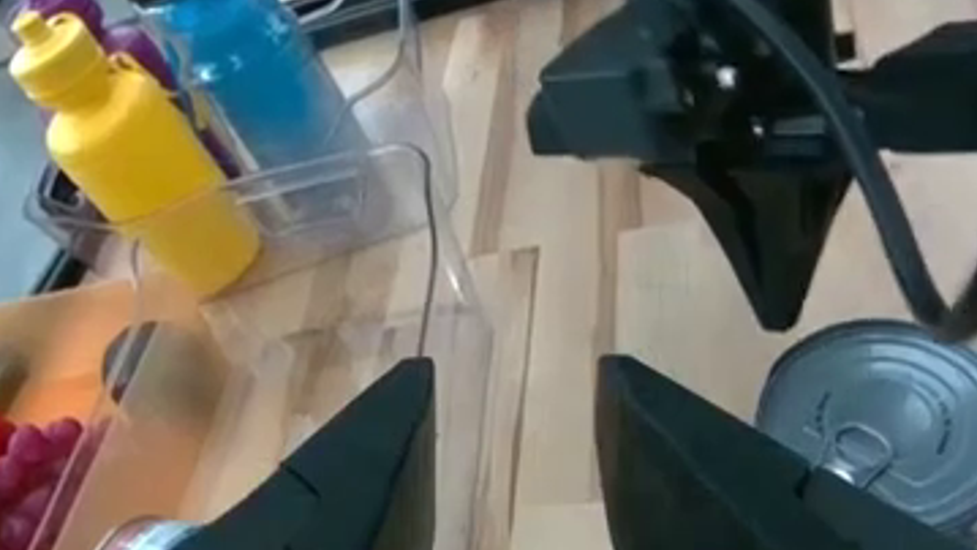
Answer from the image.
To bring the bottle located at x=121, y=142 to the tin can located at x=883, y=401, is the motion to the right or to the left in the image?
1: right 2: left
1
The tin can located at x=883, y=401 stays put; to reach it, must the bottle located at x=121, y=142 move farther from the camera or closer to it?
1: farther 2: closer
2
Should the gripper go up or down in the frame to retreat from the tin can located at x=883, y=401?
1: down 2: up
2
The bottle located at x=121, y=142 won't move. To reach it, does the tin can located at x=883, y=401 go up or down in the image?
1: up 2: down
1
